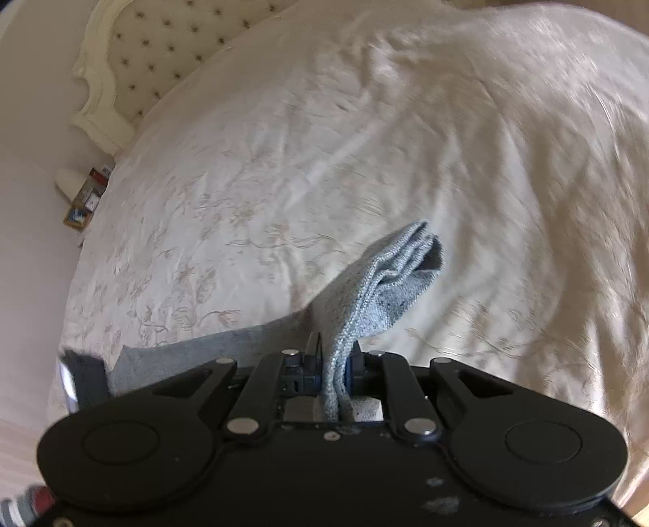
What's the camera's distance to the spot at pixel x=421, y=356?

approximately 251 mm

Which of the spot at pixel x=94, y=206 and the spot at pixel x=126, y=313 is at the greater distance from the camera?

the spot at pixel x=94, y=206

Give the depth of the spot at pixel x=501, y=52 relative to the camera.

approximately 345 mm

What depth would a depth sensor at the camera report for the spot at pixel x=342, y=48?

approximately 613 mm

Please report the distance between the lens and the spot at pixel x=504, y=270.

approximately 238 mm

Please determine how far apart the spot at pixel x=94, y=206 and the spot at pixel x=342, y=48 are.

approximately 1684 mm

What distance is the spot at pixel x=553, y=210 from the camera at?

approximately 221 mm

